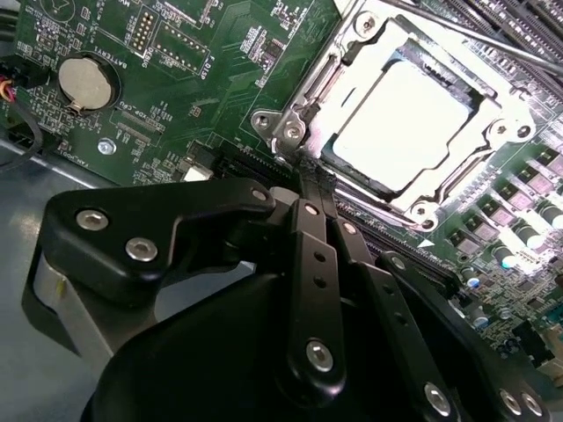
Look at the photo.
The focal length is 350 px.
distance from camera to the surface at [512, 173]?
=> 155mm.
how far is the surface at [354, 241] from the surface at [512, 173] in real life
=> 92mm.
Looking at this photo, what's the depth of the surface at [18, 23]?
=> 128mm.
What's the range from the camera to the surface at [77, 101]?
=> 137mm.
